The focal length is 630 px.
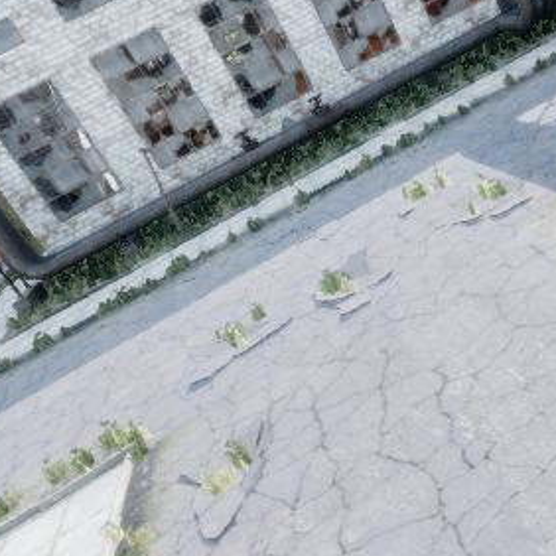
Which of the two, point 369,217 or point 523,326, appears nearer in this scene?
point 523,326

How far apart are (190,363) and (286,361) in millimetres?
2821

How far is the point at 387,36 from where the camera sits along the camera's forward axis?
2976 centimetres

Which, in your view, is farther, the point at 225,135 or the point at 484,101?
the point at 225,135

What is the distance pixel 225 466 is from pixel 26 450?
21.5ft

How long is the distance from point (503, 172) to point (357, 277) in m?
3.97

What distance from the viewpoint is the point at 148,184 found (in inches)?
1111

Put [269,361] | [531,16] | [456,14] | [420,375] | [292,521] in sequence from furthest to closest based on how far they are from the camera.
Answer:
1. [456,14]
2. [531,16]
3. [269,361]
4. [420,375]
5. [292,521]

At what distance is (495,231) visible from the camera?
420 inches

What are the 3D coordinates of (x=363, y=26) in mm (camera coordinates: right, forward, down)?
(8494, 60402, -25162)

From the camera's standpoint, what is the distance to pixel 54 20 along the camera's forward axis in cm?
2587

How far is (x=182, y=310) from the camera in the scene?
16199mm

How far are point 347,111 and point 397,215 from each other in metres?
10.7

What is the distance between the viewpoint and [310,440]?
28.3ft

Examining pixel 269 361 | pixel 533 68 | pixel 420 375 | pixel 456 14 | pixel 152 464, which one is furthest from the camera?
pixel 456 14

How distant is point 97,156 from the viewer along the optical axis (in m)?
44.0

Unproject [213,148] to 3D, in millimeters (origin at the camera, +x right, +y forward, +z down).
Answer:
(-2577, 27932, -5660)

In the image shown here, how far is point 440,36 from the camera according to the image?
27.1 metres

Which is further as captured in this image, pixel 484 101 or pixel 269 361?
pixel 484 101

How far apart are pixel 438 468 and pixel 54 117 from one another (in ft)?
123

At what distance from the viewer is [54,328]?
69.7 feet

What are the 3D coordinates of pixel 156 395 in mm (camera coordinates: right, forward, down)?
(-2069, 12651, 2069)

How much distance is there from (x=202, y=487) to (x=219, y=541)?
115 cm
